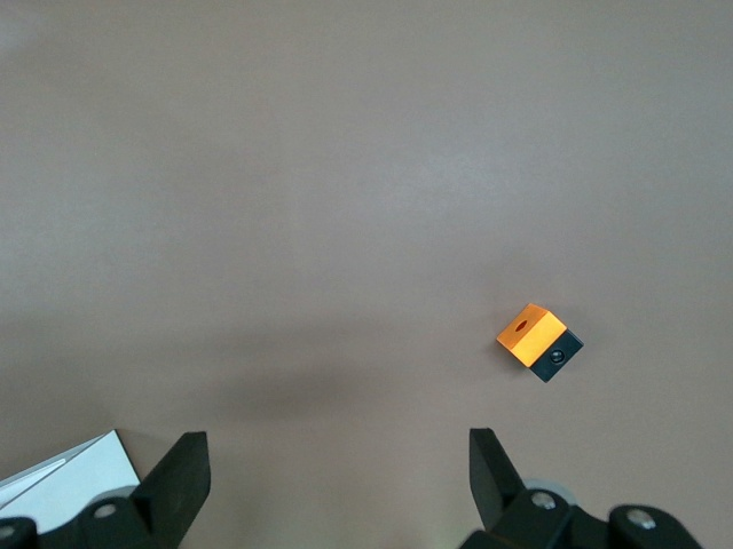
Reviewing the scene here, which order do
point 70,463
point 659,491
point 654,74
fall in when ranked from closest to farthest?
point 70,463
point 654,74
point 659,491

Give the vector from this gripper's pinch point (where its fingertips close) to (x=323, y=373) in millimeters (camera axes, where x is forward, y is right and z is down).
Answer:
(488, -56, 83)

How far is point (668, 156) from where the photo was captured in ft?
1.995

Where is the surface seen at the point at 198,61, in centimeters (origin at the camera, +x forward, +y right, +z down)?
(61.6, -23.9, -30.2)

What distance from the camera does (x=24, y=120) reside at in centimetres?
63.2

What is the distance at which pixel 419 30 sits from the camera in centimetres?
60.3

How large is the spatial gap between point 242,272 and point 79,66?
1.216 ft

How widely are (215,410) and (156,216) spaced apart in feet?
0.980

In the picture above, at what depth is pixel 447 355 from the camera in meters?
0.644

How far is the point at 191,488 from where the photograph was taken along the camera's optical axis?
13.7cm

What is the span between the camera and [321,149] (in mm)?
622

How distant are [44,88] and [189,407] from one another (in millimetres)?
506

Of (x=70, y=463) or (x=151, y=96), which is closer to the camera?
(x=70, y=463)

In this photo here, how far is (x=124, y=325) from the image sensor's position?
654mm

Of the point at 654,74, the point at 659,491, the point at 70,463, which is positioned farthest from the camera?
the point at 659,491

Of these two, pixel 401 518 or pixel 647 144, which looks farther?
pixel 401 518

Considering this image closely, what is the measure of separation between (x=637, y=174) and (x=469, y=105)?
253 millimetres

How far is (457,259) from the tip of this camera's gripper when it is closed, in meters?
0.493

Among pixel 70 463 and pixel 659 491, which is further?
pixel 659 491

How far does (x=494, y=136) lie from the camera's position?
0.613m

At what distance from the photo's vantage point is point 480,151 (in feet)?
2.020

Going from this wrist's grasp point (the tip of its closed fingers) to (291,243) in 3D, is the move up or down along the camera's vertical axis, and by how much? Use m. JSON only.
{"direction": "up", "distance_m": 0.107}

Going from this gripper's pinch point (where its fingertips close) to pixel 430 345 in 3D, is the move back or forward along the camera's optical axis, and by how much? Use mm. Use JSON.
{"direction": "forward", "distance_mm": 479}

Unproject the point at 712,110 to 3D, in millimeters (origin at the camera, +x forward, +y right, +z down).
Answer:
(601, 470, -227)

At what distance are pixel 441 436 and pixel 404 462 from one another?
2.69 inches

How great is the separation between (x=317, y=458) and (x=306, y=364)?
14.6 centimetres

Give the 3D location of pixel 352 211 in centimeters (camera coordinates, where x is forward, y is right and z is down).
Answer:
(62.9, -2.4, -9.3)
